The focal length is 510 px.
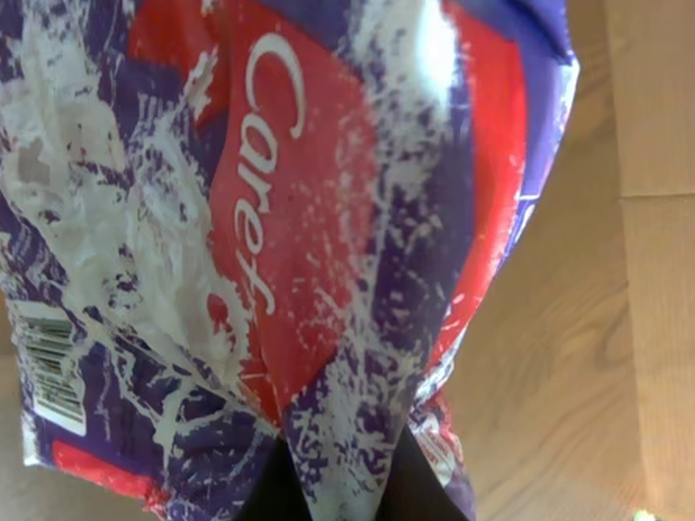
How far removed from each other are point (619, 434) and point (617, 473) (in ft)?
0.14

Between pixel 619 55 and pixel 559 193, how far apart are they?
16.3cm

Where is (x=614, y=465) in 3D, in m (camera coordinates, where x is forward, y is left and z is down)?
(0.549, -0.285, 0.220)

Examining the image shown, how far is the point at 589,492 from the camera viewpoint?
510 millimetres

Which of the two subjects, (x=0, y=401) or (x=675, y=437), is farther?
(x=675, y=437)

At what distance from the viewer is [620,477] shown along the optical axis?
0.56m

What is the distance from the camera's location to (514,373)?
1.318 ft

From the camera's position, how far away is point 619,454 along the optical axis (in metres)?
0.56

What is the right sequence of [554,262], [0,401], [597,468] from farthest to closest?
[597,468] → [554,262] → [0,401]

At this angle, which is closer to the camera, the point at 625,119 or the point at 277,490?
the point at 277,490

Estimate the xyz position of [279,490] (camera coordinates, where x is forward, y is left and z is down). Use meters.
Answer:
(0.063, 0.009, 0.029)

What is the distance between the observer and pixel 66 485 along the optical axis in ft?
0.63

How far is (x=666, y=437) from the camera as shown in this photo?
58.1cm

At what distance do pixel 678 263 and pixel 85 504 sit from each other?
54.6 cm

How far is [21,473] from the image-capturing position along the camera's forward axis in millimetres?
181

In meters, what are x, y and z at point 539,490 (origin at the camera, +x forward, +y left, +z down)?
(0.440, -0.165, 0.198)

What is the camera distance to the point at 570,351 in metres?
0.46

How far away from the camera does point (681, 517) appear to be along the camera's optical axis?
0.60 meters

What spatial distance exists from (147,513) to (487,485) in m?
0.27

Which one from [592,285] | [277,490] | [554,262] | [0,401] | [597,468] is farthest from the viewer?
[597,468]

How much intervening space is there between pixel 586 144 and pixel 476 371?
0.791ft

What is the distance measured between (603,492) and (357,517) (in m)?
0.58

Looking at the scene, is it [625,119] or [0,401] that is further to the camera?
[625,119]
